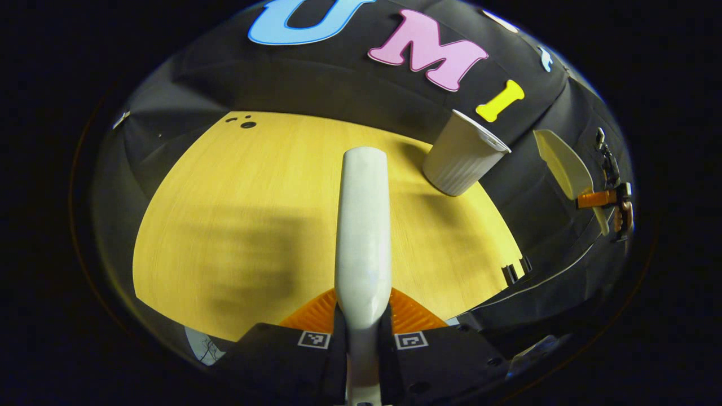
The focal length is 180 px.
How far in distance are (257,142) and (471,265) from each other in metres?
0.65

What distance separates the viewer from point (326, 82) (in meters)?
0.44

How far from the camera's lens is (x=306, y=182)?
1.203ft

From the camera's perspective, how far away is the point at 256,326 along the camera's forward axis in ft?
0.20

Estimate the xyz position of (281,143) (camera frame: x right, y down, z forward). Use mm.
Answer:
(-216, -191, 427)

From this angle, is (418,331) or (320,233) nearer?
(418,331)

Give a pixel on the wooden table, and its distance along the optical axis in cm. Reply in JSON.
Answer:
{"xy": [225, 225], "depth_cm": 24.1}

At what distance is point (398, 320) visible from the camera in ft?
0.28

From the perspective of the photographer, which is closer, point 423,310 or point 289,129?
point 423,310

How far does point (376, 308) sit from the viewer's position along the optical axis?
94 mm

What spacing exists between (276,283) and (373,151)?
234mm

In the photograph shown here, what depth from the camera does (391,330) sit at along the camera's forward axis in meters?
0.07

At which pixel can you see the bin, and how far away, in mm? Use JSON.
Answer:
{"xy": [462, 155], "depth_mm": 404}

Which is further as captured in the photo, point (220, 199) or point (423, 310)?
point (220, 199)

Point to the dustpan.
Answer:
[564,163]

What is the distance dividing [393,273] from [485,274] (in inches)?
10.87

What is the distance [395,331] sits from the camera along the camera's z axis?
0.07 meters

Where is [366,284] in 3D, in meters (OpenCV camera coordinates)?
(0.003, 0.053, 0.099)

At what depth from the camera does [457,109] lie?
20.84 inches

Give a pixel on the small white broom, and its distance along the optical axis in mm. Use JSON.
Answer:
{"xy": [364, 225], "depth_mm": 115}

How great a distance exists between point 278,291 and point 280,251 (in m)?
0.07
